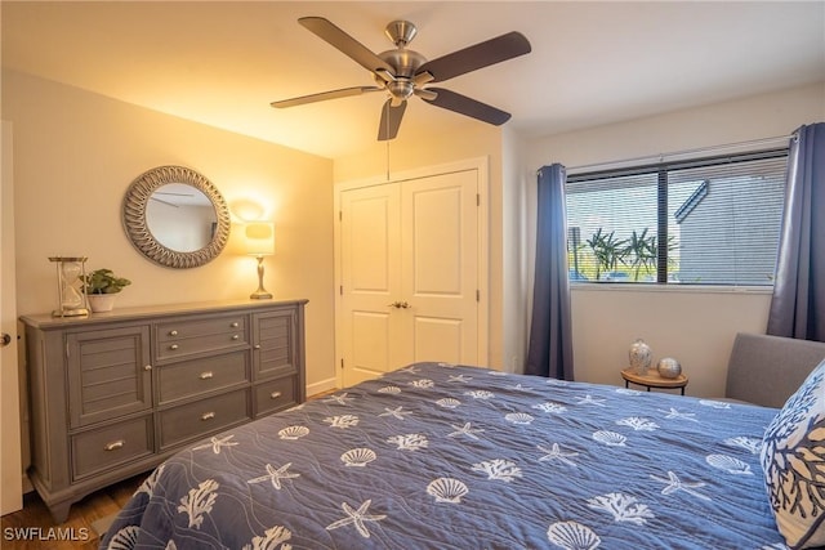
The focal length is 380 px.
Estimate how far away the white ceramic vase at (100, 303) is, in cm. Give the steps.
Edge pixels: (87, 296), (116, 295)
True size ≈ 17.3 cm
Size in the image = √((116 - 87)² + (296 - 295)²) = 29 px
Distance = focal length × true size / size in the image = 380 × 17.3 / 29 = 226.7 cm
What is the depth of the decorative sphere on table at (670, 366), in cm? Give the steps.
Edge pixels: (657, 368), (681, 368)
True size ≈ 16.1 cm
Size in the image = 681 - 657 = 24 px
Distance = focal length × true size / size in the image = 380 × 16.1 / 24 = 254.9 cm
